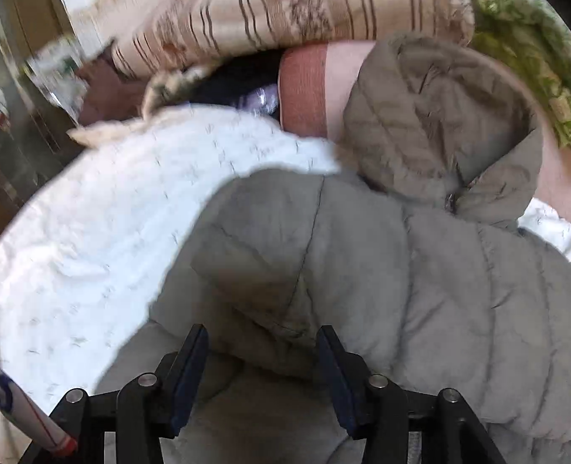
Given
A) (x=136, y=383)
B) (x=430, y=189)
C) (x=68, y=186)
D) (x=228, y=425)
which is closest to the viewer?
(x=136, y=383)

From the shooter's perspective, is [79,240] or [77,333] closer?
[77,333]

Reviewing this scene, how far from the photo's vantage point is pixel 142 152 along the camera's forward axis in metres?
0.356

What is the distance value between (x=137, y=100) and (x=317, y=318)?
0.586m

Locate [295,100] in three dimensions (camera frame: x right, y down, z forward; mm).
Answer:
(20, -223, 396)

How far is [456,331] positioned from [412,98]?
0.749 feet

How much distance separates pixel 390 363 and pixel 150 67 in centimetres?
63.4

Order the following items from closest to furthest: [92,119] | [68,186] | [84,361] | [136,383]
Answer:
1. [136,383]
2. [84,361]
3. [68,186]
4. [92,119]

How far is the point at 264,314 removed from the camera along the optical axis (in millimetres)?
135

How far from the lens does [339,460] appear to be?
8.9 cm

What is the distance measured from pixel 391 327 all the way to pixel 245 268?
0.309 ft

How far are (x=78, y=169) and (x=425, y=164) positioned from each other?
573 millimetres

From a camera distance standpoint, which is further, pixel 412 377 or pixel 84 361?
pixel 84 361

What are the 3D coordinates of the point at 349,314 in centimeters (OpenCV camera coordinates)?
(3.7, 4.5, 13.7)

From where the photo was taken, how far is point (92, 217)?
27.0 centimetres

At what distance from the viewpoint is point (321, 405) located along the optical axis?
4.42 inches

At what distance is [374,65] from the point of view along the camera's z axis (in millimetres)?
227

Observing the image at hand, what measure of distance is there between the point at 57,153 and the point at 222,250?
105.6 centimetres

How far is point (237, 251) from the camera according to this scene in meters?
0.155

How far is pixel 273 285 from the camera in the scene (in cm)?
14.4

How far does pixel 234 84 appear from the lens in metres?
0.462

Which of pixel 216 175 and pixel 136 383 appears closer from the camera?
pixel 136 383

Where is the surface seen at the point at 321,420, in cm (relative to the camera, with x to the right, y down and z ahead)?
(2.1, 9.5, 10.6)
